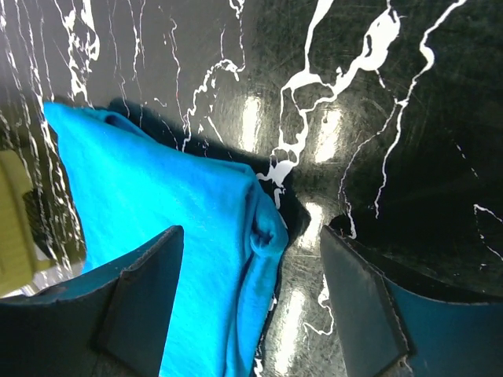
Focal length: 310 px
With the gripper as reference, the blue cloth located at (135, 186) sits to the left.
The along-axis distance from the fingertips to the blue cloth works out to 5 cm.
